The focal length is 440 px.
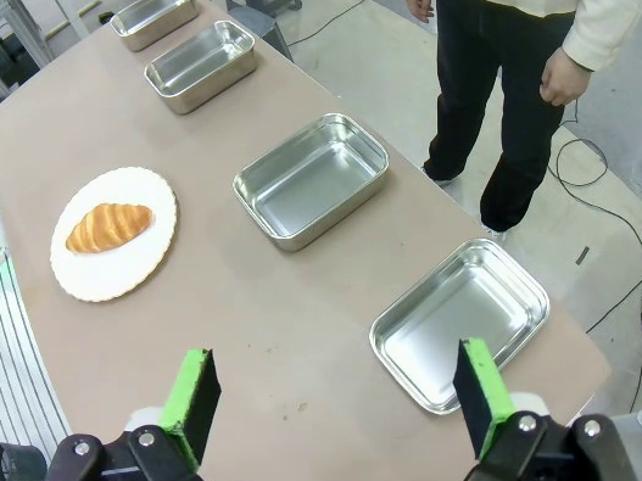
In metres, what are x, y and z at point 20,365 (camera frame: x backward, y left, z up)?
(-0.691, 0.583, -0.247)

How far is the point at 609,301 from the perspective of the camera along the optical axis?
51.95 inches

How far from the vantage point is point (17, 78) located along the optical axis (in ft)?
6.43

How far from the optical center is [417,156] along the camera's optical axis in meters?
1.71

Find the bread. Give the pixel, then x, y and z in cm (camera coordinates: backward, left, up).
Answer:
[109, 227], at (-57.7, 30.1, 1.8)

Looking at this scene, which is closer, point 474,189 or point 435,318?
point 435,318

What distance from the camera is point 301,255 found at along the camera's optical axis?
22.06 inches

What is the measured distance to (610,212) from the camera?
1460mm

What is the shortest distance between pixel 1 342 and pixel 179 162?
548mm

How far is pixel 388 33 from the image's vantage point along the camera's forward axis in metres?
2.08

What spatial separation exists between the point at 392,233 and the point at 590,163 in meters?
1.47

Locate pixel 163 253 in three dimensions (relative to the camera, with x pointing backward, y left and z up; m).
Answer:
(-0.571, 0.213, -0.019)

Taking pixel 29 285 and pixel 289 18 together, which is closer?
pixel 29 285

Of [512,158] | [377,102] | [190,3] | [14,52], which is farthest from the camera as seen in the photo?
[14,52]

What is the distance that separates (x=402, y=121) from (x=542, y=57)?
105.2cm

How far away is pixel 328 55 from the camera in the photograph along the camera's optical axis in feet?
6.77

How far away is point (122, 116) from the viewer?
729mm

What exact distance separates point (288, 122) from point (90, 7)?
9.571 feet
